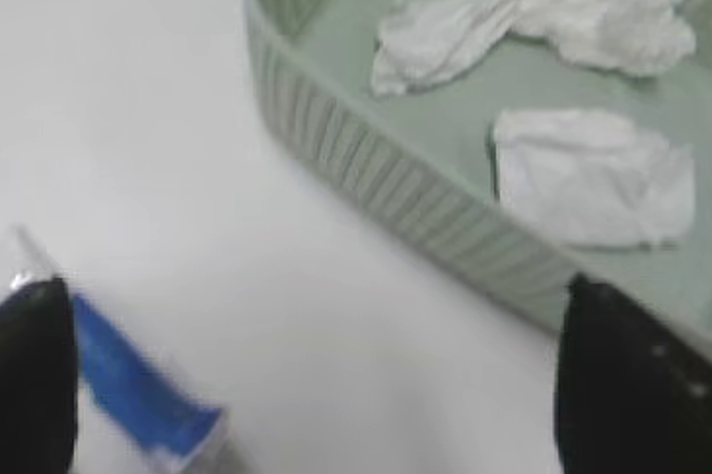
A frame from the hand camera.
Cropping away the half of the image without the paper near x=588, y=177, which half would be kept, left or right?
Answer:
Right
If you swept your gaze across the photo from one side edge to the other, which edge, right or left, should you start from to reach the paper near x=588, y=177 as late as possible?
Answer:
Left
